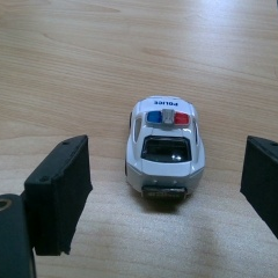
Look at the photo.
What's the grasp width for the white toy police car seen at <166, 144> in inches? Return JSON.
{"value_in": 1.5}
